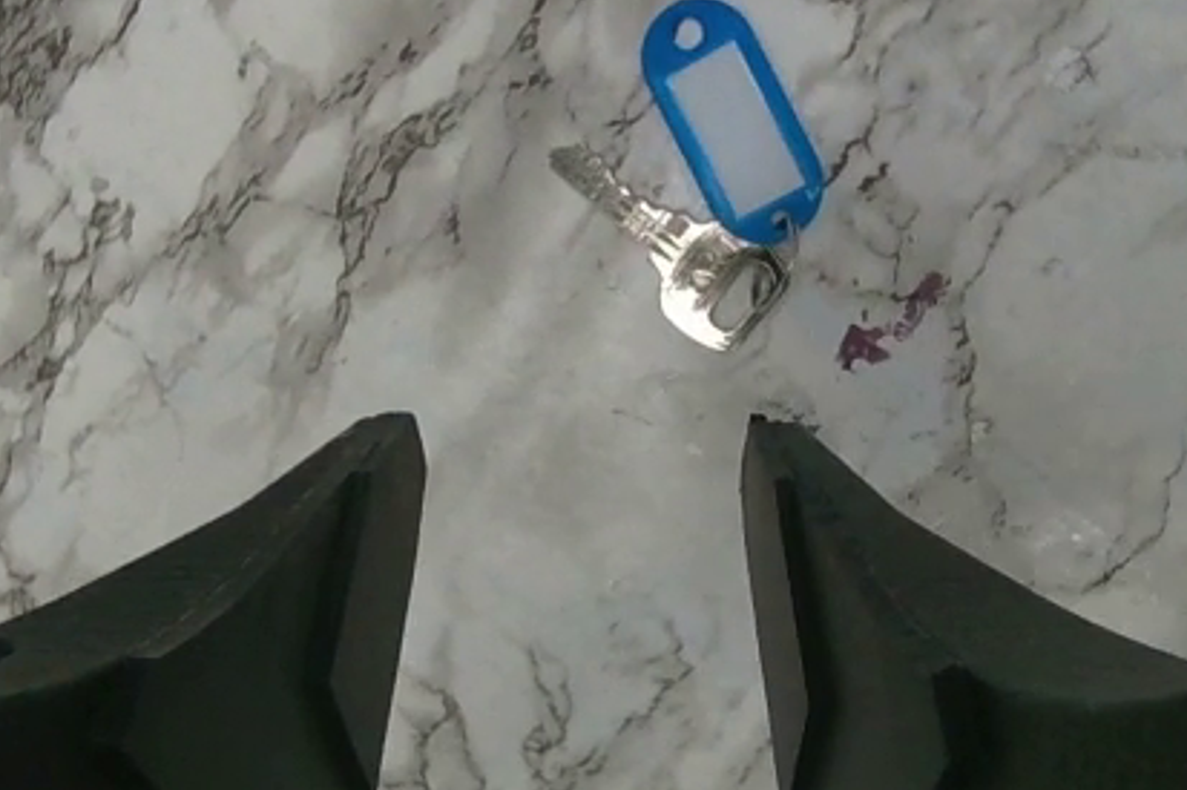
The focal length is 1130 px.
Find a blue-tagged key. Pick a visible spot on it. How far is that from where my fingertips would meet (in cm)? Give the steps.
Where the fingertips would meet: at (579, 450), depth ≈ 14.9 cm
Blue-tagged key: at (731, 119), depth ≈ 21.2 cm
Forward = object depth - fingertip depth = 21.2 - 14.9 = 6.3 cm
Right of the fingertips ≈ 2.6 cm
Down from the fingertips ≈ -5.4 cm
Distance = √(forward² + right² + down²) = √(6.3² + 2.6² + (-5.4)²) = 8.7 cm
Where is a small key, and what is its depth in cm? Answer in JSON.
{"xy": [699, 262], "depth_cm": 22.0}
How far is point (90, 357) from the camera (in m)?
0.263
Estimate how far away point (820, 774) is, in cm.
10.8
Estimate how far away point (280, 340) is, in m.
0.248
